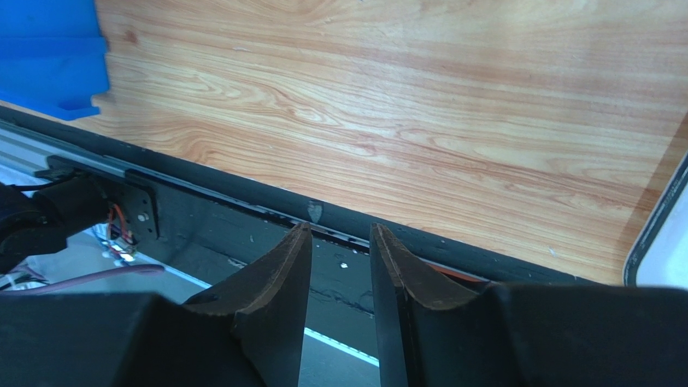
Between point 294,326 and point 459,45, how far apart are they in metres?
0.20

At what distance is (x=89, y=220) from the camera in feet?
1.37

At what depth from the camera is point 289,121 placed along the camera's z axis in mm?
297

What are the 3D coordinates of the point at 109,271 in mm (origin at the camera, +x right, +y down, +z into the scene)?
(-347, 116, 513)

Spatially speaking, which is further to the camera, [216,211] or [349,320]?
[216,211]

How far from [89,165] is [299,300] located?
47.1 centimetres

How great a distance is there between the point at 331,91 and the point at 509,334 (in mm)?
256

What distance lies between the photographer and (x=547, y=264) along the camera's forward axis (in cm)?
25.1

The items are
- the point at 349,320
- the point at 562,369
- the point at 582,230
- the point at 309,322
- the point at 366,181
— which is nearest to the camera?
the point at 562,369

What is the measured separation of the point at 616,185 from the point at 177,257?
443 millimetres

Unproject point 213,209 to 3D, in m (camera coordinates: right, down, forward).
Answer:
(-0.141, 0.017, 0.379)

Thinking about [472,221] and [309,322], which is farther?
[309,322]

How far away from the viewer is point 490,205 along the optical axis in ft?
0.83

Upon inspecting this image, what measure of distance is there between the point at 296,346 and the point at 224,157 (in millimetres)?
279

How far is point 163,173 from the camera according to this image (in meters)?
0.41

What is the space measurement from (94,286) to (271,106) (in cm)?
49.3

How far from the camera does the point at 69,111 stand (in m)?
0.34

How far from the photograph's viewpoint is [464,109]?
0.23 metres

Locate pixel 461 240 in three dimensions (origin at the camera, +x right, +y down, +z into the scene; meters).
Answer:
(0.091, 0.036, 0.272)

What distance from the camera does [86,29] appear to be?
334 mm

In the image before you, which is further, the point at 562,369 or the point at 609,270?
the point at 609,270

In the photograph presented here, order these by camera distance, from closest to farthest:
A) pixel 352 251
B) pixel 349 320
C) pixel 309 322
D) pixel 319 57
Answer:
pixel 319 57
pixel 352 251
pixel 349 320
pixel 309 322

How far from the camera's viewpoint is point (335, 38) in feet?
0.83
